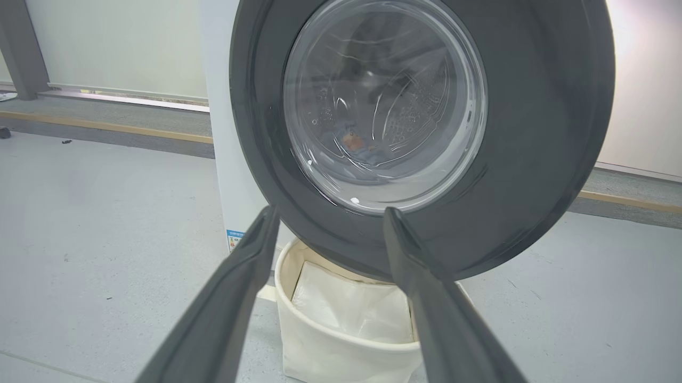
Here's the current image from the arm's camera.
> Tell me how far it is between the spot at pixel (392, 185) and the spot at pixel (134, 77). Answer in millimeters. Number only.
1661
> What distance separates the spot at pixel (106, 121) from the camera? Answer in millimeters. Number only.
1301
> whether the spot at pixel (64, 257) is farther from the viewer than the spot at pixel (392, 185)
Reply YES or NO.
YES
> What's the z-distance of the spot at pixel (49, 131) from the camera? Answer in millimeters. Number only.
1311
